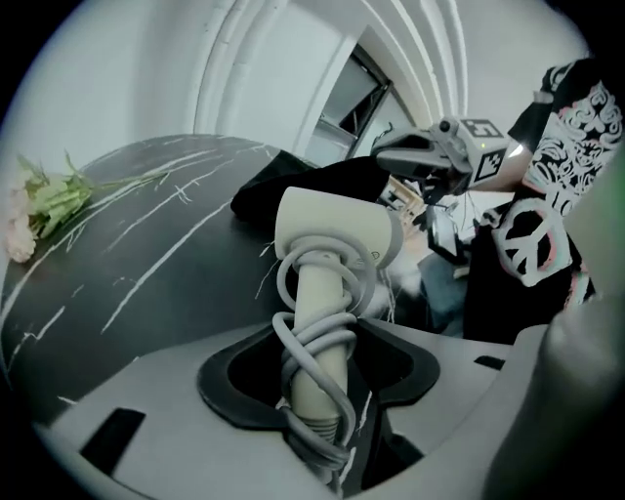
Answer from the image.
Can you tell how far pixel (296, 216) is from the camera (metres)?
0.110 m, roughly.
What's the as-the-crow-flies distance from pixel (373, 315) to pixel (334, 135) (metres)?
That's roughly 1.820 m.
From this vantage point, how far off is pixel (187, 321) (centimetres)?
Looks like 8.1 cm.
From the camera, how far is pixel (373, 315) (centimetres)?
Approximately 15.7 cm.
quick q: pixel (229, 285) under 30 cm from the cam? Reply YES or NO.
YES
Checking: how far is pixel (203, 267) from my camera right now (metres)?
Its depth is about 0.114 m.
